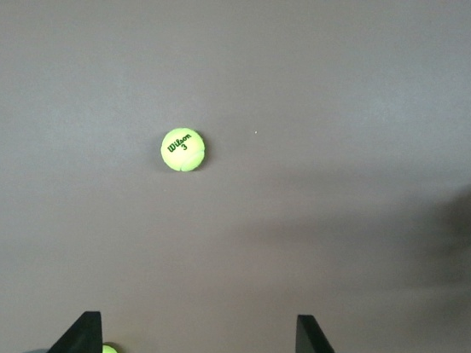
From the fingertips, how far forward (along the gripper axis) is the tennis ball at (182, 148) in centimeters? Use a full sentence.
In the pointing direction, the distance still to close between the jaws and the tennis ball at (182, 148) is 34.6 centimetres.

Vertical offset of the tennis ball at (182, 148) w.r.t. gripper axis, gripper frame. Answer in centimeters. Use a full sentence.
The vertical component of the tennis ball at (182, 148)'s offset from the gripper axis, in the wrist image, is 12.2 centimetres up.

To grab the tennis ball at (182, 148), do I steer left or right? Use a full sentence.
To bring the tool in line with the tennis ball at (182, 148), nudge it left.

